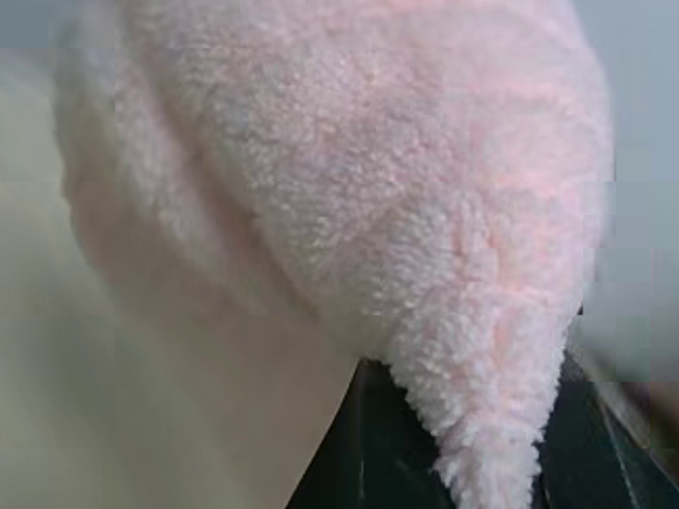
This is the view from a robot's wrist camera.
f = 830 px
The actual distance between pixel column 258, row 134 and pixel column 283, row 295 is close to eighteen millimetres.
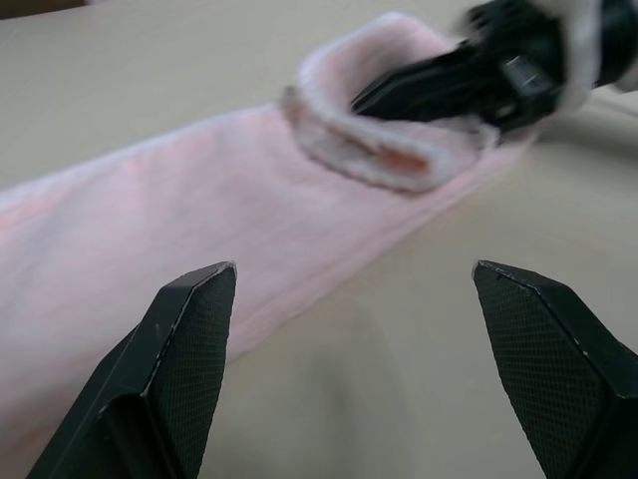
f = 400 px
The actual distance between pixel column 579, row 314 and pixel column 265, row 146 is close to one hundred seventy millimetres.
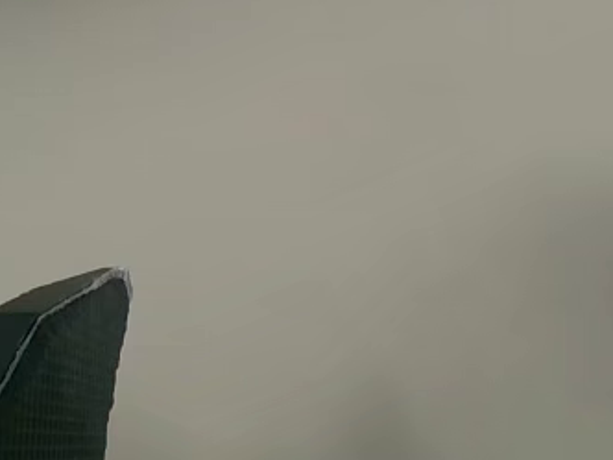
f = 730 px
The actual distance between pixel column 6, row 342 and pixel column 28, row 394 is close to six millimetres.
